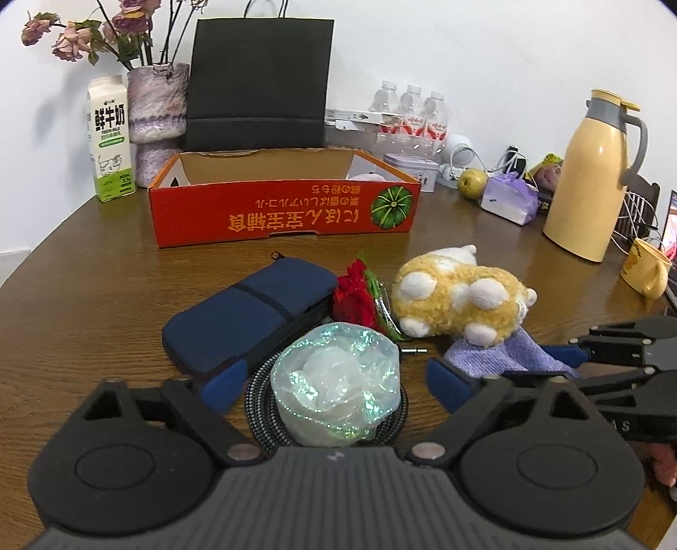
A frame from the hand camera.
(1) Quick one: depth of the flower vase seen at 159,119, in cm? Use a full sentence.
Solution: The flower vase seen at 159,119 sits 44.6 centimeters from the camera.
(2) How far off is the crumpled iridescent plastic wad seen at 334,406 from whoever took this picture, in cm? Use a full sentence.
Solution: From where the picture was taken, the crumpled iridescent plastic wad seen at 334,406 is about 12.0 centimeters away.
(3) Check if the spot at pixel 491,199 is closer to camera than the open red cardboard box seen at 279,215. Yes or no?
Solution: no
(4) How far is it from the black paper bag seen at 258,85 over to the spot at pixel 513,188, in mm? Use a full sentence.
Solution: The distance separating the black paper bag seen at 258,85 and the spot at pixel 513,188 is roughly 514 millimeters.
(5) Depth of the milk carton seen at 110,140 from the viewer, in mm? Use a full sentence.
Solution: From where the picture was taken, the milk carton seen at 110,140 is about 409 millimeters away.
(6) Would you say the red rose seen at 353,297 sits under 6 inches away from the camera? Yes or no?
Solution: no
